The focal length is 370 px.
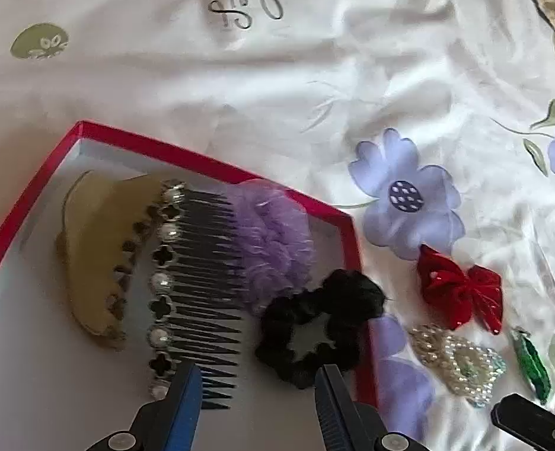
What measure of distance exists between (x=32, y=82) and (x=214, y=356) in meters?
0.258

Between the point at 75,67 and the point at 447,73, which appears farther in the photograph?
the point at 447,73

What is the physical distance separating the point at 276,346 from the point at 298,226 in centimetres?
7.7

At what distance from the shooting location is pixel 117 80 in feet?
0.870

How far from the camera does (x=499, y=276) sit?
351 millimetres

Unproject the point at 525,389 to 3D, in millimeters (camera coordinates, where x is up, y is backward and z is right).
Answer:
(-151, -276, 252)

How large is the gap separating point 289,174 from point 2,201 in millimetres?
215

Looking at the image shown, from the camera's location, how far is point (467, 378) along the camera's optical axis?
246mm

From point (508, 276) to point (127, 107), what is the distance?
17.28 inches

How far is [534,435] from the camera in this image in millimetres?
129

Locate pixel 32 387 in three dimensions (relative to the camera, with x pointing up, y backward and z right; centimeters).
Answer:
(-6.9, -12.4, -10.9)

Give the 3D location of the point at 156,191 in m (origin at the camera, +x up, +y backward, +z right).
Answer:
(0.020, -0.193, -0.066)

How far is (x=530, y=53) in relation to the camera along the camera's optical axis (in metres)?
0.429

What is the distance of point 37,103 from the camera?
22.5 cm

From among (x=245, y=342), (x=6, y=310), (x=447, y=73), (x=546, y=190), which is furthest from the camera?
(x=546, y=190)

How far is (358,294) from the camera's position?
0.199 m

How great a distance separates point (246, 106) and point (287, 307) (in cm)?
19.1

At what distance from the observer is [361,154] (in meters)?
0.358

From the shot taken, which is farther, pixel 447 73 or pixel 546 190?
pixel 546 190

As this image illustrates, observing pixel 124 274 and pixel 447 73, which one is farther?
pixel 447 73

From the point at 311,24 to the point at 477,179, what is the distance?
0.964 feet

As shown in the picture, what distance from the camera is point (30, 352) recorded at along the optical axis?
13.4 centimetres

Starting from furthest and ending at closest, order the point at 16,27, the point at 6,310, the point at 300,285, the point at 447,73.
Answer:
the point at 447,73, the point at 16,27, the point at 300,285, the point at 6,310
